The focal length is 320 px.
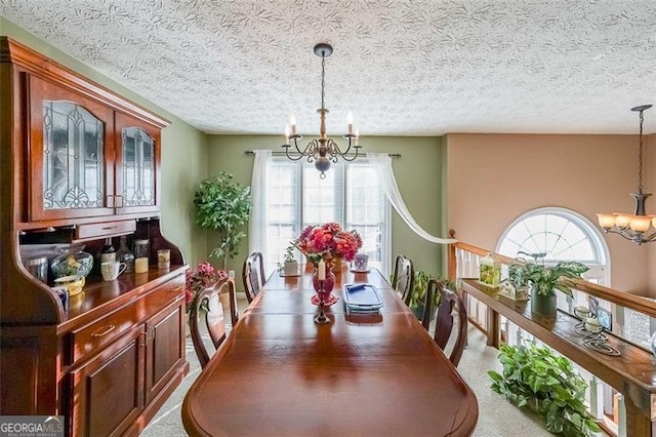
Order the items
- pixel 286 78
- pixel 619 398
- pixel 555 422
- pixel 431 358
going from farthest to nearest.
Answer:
pixel 286 78 → pixel 555 422 → pixel 619 398 → pixel 431 358

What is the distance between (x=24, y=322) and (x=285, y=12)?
1951mm

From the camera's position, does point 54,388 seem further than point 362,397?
Yes

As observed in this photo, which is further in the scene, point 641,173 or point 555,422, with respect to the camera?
point 641,173

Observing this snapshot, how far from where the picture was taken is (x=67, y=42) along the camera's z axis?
6.81 ft

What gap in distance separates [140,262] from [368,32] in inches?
88.1

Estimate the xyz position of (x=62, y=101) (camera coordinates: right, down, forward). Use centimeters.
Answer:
(-132, -58, 159)

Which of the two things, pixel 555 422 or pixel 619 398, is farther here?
pixel 555 422

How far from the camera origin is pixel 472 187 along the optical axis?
4.62m

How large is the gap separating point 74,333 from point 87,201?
0.73 m

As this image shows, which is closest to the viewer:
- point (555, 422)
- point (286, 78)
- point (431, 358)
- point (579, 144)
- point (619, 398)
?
point (431, 358)

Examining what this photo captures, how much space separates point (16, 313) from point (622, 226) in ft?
17.1

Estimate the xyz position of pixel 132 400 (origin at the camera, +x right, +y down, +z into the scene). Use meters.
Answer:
(-1.17, 1.09, 1.92)

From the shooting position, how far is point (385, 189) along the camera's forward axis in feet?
15.4

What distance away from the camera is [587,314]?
6.81 feet

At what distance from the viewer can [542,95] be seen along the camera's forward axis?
3084 mm

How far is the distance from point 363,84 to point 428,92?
67 centimetres

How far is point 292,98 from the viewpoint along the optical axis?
3139 millimetres

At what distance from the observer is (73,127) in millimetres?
1688

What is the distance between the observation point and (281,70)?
250 centimetres

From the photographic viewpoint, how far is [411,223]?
4.68 m

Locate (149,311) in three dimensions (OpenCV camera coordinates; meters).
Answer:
(-1.17, 0.61, 2.10)

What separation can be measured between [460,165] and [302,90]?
274 centimetres
